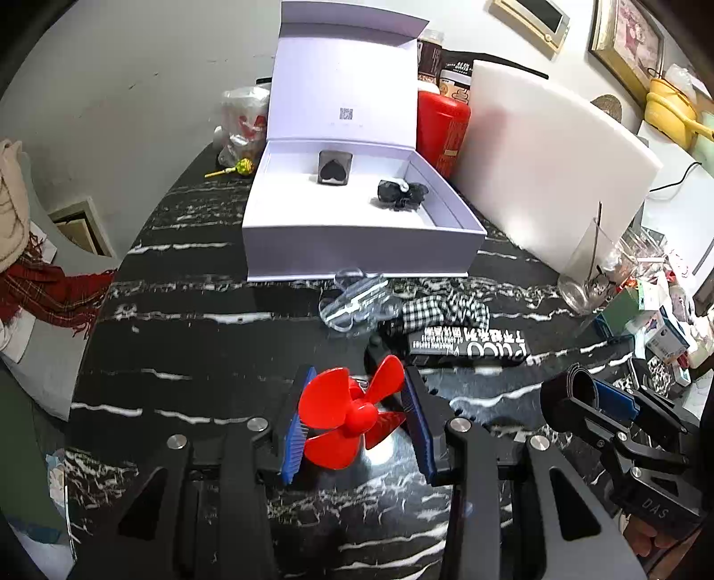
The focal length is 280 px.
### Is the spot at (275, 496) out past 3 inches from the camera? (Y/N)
Y.

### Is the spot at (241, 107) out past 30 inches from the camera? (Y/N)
N.

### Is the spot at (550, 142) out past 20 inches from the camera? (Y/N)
N.

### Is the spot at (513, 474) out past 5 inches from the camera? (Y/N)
N.

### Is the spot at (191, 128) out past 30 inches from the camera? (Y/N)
N.

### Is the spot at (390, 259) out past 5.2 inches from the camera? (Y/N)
Y.

